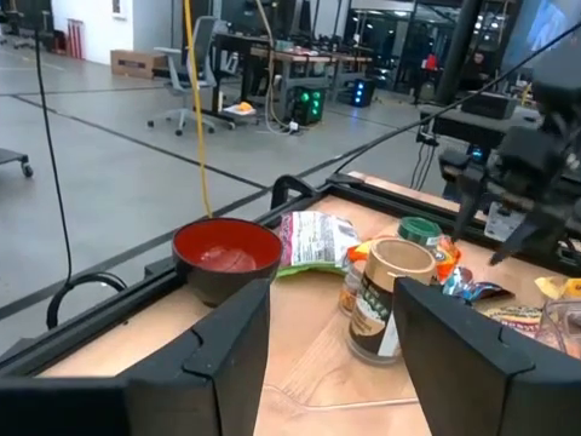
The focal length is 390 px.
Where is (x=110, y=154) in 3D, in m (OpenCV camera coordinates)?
(-1.432, -0.506, 3.124)

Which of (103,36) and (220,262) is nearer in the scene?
(220,262)

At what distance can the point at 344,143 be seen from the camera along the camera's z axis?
4.37 meters

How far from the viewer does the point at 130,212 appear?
2327 millimetres

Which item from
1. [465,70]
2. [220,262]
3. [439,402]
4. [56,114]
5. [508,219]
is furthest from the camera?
[56,114]

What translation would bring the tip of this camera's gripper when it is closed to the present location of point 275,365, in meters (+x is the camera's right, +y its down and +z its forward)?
(-0.024, 0.112, 0.242)

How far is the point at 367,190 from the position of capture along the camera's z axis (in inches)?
29.75

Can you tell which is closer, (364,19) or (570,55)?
(570,55)

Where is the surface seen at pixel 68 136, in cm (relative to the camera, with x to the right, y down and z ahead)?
(-190.1, -69.9, 335.1)

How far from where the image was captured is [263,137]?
4.16 m

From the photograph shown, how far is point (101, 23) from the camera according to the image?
18.578 feet

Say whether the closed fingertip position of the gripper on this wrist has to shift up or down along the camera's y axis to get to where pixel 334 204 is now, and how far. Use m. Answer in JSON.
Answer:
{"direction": "up", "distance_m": 0.045}

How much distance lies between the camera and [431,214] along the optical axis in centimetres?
68.4

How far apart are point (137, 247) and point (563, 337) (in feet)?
6.29

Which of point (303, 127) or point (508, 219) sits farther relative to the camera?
point (303, 127)

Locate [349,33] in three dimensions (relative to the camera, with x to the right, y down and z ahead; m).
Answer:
(0.762, -2.394, 5.085)

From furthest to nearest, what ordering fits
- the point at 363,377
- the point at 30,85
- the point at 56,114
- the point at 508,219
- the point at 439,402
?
the point at 30,85, the point at 56,114, the point at 508,219, the point at 363,377, the point at 439,402

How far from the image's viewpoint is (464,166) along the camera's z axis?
1.472 ft

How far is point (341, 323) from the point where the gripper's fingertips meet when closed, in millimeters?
321

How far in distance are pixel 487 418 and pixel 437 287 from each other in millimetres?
419

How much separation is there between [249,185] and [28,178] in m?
1.46

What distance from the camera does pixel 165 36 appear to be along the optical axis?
5678mm

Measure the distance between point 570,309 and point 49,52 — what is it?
24.653 ft

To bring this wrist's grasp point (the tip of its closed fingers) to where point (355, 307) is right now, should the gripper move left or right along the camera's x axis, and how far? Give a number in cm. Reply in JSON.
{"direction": "right", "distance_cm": 5.0}

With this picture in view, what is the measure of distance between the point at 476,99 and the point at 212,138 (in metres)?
3.17

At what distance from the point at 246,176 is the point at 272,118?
1.74 metres

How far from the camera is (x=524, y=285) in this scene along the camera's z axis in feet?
1.76
